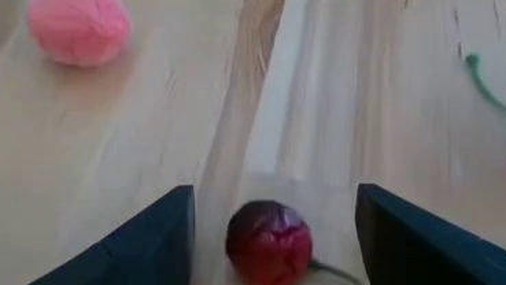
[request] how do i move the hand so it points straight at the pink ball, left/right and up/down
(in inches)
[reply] Go 2.3 inches left and 1.5 inches up.
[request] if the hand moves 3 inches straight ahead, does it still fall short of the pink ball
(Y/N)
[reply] N
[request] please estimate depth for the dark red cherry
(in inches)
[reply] I'd estimate 4.0 inches.
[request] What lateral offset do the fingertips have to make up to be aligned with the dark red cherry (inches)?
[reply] 0.1 inches left, approximately.
